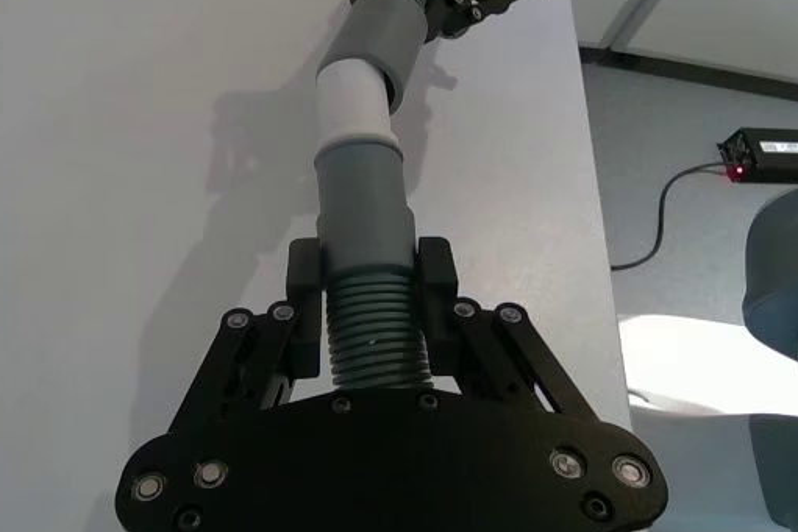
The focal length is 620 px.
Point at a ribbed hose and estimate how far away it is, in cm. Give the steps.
Pixel: (375, 337)
Edge pixels: (328, 336), (416, 326)
Span in the image = √((416 − 328)² + (336 − 326)²) = 89 px
True span ≈ 2.3 cm
Distance from the camera = focal length × true span ÷ span in the image = 620 × 2.3 ÷ 89 = 16.0 cm
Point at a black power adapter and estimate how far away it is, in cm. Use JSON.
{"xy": [761, 156], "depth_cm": 135.5}
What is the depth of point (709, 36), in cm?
145.2
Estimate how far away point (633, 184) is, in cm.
138.0
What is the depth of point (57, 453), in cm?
21.4
